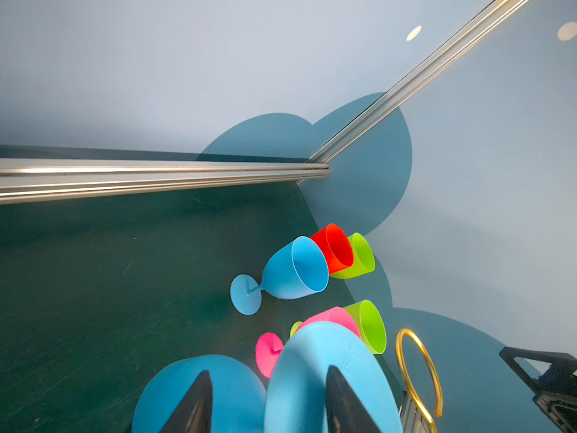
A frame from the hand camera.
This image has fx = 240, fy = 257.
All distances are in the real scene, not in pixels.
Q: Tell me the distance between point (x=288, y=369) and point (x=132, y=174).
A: 32.2 cm
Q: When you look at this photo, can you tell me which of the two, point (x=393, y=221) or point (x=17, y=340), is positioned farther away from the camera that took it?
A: point (x=393, y=221)
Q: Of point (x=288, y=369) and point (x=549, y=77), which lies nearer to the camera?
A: point (x=288, y=369)
